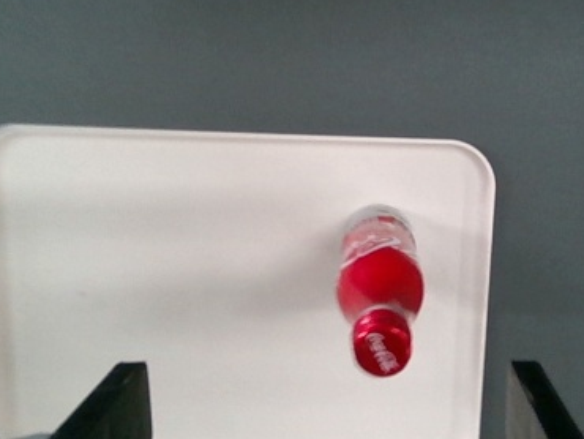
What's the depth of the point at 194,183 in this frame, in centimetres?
Depth: 43.1 centimetres.

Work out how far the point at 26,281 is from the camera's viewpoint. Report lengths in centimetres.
Around 45.9 centimetres.

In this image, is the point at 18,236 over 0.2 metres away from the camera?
Yep

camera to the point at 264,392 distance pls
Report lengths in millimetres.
I'd estimate 464 millimetres.

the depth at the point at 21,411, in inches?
19.1 inches, roughly.

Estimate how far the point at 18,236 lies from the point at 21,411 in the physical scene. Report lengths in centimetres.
approx 13.4 centimetres

